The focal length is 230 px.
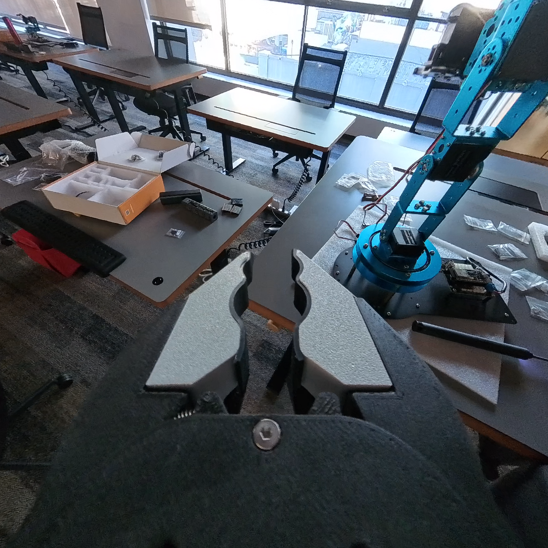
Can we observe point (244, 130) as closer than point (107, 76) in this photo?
Yes

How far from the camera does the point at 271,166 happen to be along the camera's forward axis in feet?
8.927

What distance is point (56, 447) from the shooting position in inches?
41.13

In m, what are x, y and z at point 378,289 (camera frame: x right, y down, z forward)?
(0.173, 0.026, 0.383)

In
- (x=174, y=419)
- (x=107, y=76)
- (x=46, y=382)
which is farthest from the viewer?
(x=107, y=76)

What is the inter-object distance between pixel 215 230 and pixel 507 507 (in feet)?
3.232

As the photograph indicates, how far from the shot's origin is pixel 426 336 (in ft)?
1.137

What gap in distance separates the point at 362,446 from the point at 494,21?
330mm

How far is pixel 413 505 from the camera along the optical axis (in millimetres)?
41

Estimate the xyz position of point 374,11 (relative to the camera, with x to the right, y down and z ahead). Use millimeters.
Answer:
(1109, -2892, 2533)

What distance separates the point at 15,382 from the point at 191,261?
4.072 feet

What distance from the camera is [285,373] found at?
4.173 feet

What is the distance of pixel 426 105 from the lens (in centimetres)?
195.6

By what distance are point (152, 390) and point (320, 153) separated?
316.9 centimetres

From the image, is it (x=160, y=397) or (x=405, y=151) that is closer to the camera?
(x=160, y=397)

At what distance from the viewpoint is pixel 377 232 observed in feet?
1.206

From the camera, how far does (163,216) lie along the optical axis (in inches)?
39.12
